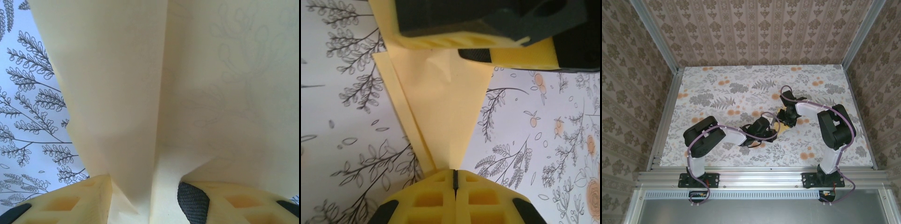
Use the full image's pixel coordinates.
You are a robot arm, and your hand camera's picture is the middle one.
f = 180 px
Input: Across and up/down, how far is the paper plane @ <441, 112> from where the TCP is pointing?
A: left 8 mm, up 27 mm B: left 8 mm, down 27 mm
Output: A
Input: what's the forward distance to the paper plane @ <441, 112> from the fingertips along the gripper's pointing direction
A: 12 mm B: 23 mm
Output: B
